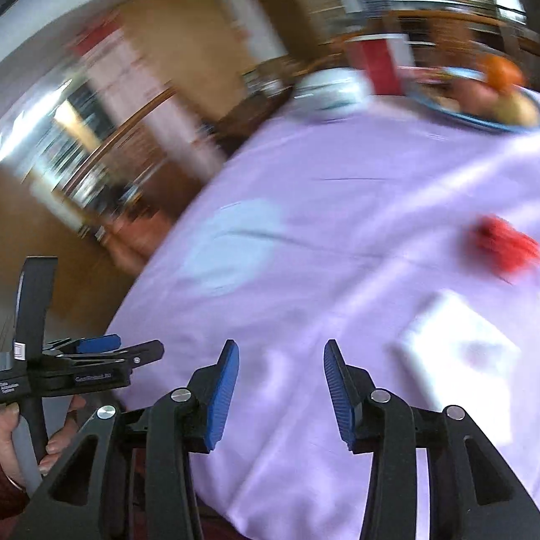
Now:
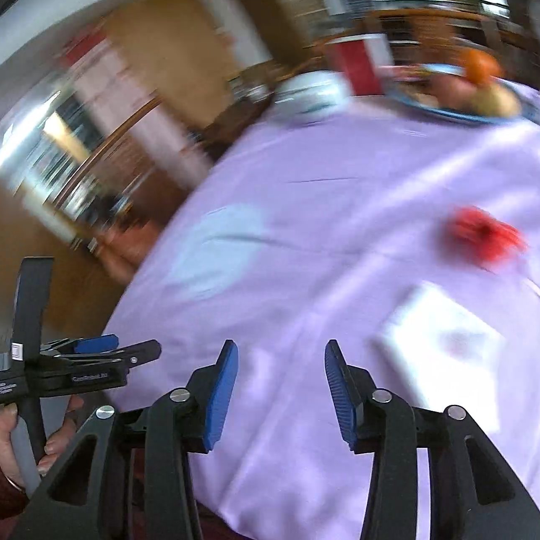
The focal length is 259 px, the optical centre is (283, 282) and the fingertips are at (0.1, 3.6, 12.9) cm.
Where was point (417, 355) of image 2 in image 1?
[437, 363]
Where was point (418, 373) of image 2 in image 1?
[436, 382]
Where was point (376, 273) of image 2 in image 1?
[400, 279]
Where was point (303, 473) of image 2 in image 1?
[315, 477]
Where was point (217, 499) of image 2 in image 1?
[226, 503]
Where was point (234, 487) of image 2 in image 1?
[244, 490]
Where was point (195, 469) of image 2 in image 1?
[200, 470]
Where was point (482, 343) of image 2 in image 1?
[499, 355]
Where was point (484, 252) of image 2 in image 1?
[504, 262]
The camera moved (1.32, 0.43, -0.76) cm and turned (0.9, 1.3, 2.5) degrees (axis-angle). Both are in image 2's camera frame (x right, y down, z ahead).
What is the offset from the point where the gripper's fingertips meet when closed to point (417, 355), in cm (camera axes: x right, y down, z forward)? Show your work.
Same point in image 1: (437, 363)
Lens distortion: too large to triangulate
Depth ~ 18.0 cm
Right of the camera ~ 10.6 cm
Down from the camera ~ 5.8 cm
Offset = (right, down, depth) - fingertips = (10.6, 5.8, 18.0) - (0.1, 3.6, 12.9) = (10.5, 2.2, 5.1) cm
Would the fingertips close on that exact spot? no
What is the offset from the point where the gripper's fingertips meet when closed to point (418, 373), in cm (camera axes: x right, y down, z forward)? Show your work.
Same point in image 1: (436, 382)
Lens distortion: too large to triangulate
Depth ~ 17.1 cm
Right of the camera ~ 10.4 cm
Down from the camera ~ 7.0 cm
Offset = (right, down, depth) - fingertips = (10.4, 7.0, 17.1) - (0.1, 3.6, 12.9) = (10.3, 3.4, 4.2) cm
Would the fingertips close on that exact spot? no
